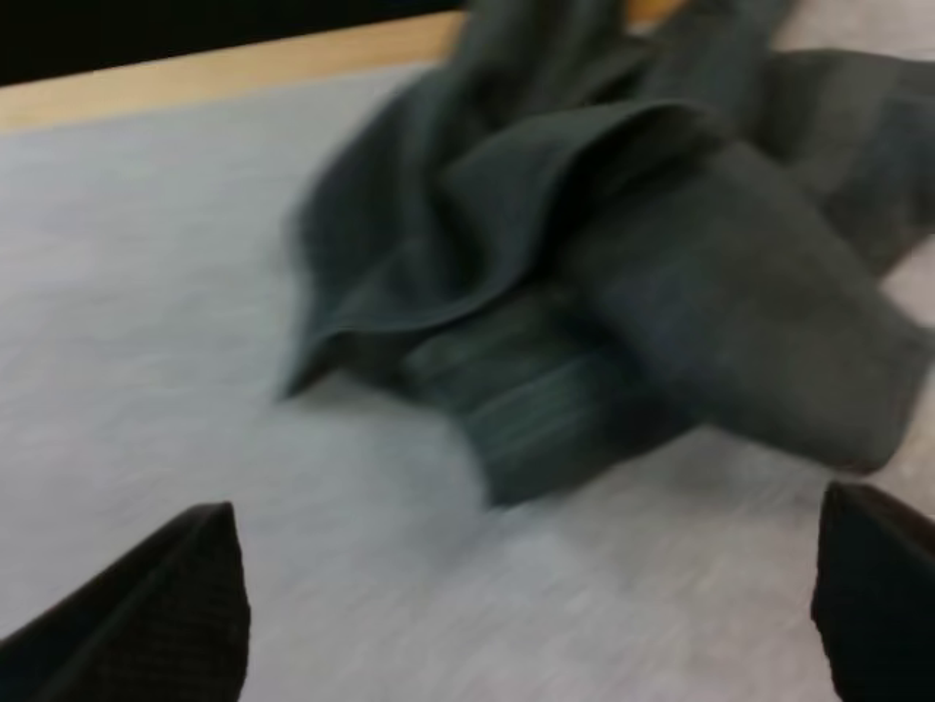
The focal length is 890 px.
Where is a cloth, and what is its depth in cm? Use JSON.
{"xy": [599, 242], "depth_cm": 34.1}
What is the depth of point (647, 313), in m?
0.323
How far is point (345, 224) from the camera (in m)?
0.422
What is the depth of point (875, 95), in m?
0.366
